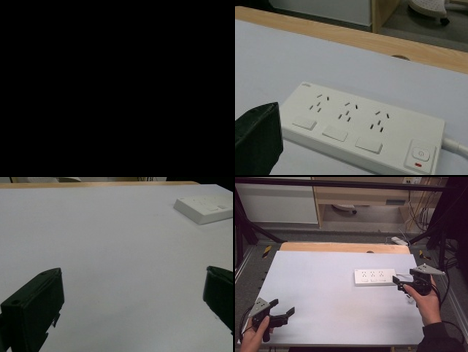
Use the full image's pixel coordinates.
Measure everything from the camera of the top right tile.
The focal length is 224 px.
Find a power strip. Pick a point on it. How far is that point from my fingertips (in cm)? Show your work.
Where the fingertips would meet: at (376, 109), depth ≈ 11.2 cm
Power strip: at (362, 130), depth ≈ 27.2 cm
Forward = object depth − fingertip depth = 27.2 − 11.2 = 16.0 cm
Right of the fingertips ≈ -0.4 cm
Down from the fingertips ≈ 3.4 cm
Distance = √(forward² + right² + down²) = √(16.0² + (-0.4)² + 3.4²) = 16.4 cm
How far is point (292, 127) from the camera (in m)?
0.280
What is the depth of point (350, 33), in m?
0.523
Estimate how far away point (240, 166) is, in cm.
6.5
